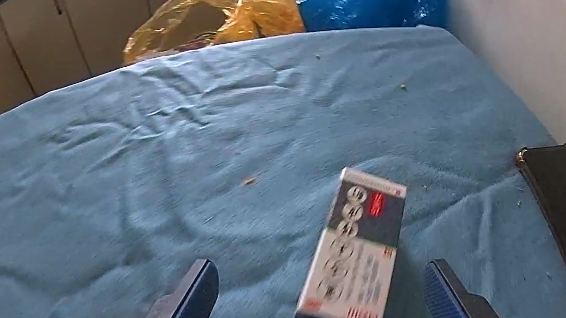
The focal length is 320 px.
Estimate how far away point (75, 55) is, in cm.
101.6
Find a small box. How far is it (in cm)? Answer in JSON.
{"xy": [353, 251], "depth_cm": 13.5}
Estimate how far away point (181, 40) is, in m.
0.690
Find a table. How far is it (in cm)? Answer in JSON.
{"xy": [115, 196], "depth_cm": 18.3}
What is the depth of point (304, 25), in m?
0.532
